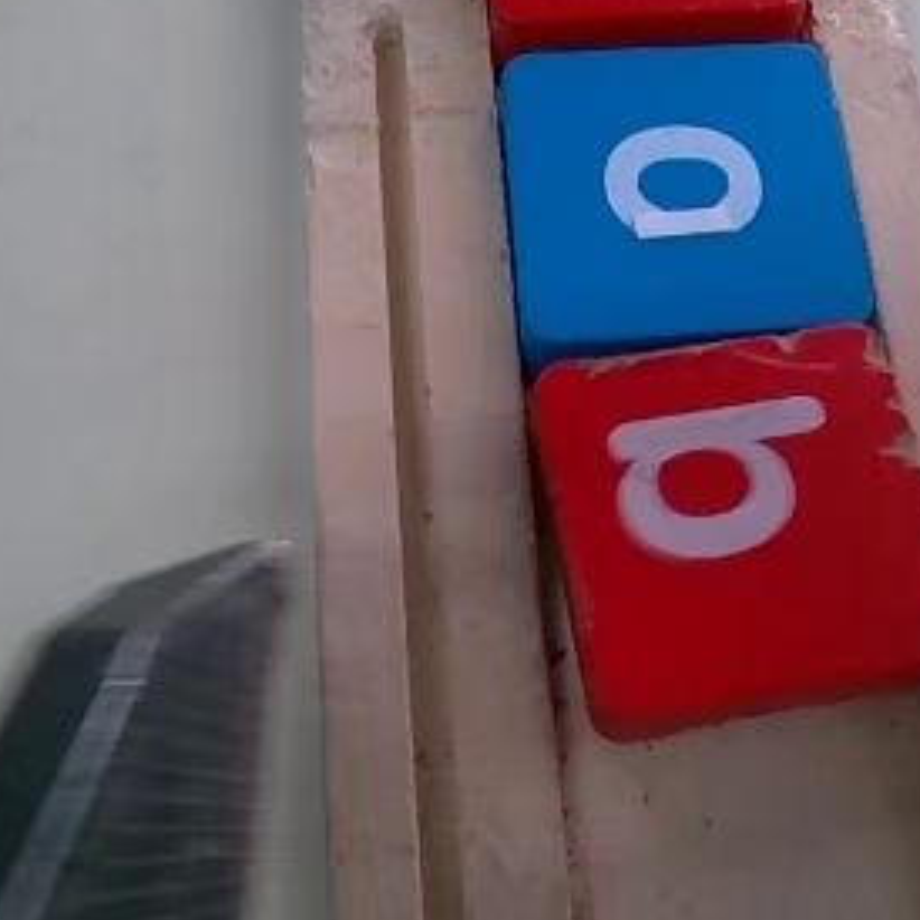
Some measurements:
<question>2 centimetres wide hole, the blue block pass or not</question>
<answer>No.</answer>
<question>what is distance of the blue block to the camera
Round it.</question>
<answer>12 centimetres.</answer>
